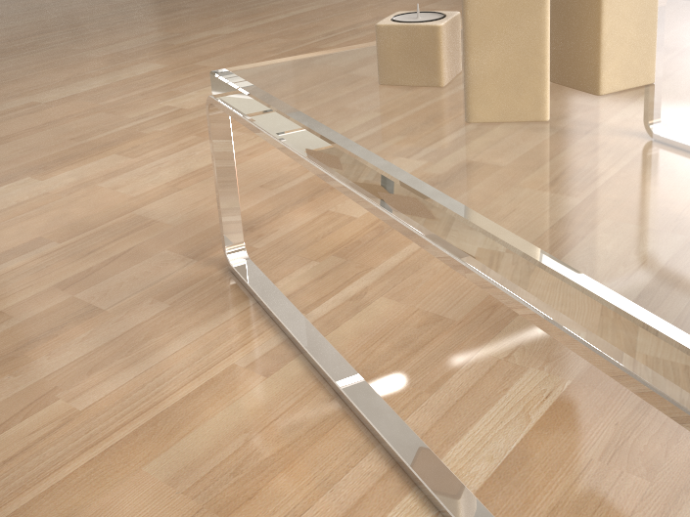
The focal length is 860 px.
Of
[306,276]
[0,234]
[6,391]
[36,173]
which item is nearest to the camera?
[6,391]

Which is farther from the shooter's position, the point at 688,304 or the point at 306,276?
the point at 306,276

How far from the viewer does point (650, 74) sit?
2.46 feet

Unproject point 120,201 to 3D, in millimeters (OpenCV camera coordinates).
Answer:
(-334, -83, 1265)

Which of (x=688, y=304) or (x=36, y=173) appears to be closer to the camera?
(x=688, y=304)

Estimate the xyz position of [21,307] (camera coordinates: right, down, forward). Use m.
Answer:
(-0.37, 0.06, 0.99)

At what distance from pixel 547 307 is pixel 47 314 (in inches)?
26.3

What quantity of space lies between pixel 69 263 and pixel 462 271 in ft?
2.26

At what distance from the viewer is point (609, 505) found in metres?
0.67

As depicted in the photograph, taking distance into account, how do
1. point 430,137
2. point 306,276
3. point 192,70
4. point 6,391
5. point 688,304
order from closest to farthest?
point 688,304 < point 430,137 < point 6,391 < point 306,276 < point 192,70

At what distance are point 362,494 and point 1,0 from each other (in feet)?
10.8

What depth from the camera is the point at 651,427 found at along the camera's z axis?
742mm

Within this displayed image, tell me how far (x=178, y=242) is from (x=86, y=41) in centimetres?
154

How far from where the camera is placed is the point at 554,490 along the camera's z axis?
2.25ft

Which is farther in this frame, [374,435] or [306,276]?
[306,276]

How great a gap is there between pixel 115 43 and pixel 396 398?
187cm

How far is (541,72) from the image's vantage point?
26.1 inches

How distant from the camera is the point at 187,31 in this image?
8.05ft

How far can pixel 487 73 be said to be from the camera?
0.67m

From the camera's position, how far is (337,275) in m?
1.01

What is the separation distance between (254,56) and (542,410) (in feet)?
4.98

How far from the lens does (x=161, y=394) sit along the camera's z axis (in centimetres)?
82

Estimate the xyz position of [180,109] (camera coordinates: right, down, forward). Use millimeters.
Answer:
(-331, -297, 1693)
